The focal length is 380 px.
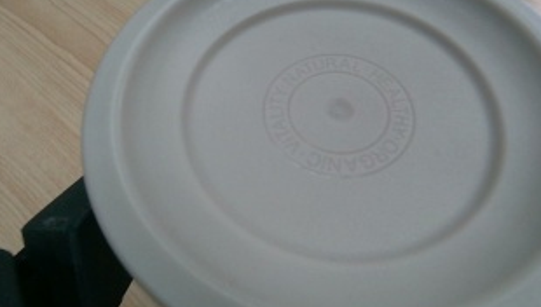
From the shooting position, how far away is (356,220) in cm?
6.8

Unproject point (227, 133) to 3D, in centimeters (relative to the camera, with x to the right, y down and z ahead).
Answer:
(-0.8, -0.4, 7.7)

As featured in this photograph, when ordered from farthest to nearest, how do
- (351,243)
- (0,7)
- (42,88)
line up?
1. (0,7)
2. (42,88)
3. (351,243)

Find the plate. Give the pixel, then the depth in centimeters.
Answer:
[344, 131], 7.6 centimeters

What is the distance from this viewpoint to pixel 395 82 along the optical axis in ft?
0.262

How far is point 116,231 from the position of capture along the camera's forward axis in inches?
2.45

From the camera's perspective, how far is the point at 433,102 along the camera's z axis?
7.8 cm

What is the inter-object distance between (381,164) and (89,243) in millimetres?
56

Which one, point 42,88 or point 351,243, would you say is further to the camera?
point 42,88

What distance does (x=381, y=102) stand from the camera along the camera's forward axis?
79mm

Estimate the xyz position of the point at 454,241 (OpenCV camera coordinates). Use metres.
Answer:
(0.032, 0.015, 0.064)

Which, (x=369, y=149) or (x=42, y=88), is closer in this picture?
(x=369, y=149)

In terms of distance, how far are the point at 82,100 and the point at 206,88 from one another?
5.53 inches

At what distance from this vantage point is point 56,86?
19.9 centimetres

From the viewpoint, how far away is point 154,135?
7.4cm

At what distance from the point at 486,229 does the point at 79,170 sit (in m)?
0.164

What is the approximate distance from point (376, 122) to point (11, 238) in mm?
155

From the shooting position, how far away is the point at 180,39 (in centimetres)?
8.2
